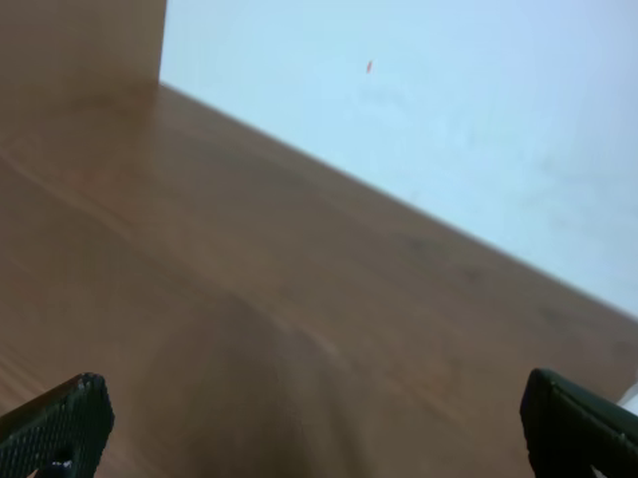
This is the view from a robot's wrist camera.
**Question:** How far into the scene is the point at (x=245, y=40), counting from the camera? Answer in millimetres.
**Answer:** 664 millimetres

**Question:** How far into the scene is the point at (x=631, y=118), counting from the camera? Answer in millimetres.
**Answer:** 535 millimetres

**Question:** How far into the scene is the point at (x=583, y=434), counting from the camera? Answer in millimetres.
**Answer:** 76 millimetres

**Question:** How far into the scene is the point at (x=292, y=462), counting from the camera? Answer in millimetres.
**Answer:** 317 millimetres

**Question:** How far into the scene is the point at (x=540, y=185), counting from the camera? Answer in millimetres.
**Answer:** 610 millimetres

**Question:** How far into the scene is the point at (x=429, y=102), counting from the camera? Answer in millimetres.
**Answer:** 611 millimetres

